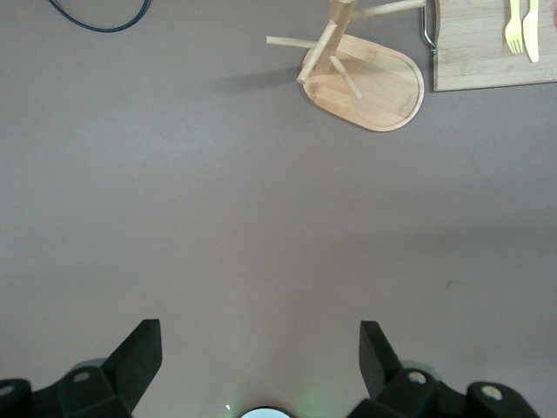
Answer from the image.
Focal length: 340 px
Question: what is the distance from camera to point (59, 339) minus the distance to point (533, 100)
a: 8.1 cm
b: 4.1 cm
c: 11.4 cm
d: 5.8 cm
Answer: c

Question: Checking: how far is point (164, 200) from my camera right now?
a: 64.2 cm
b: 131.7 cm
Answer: a

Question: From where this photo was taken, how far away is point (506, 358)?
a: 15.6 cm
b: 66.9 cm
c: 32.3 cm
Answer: b

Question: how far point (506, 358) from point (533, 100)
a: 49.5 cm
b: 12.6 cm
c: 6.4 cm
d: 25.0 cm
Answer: a

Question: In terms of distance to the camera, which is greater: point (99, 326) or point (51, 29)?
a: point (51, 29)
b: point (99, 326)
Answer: b

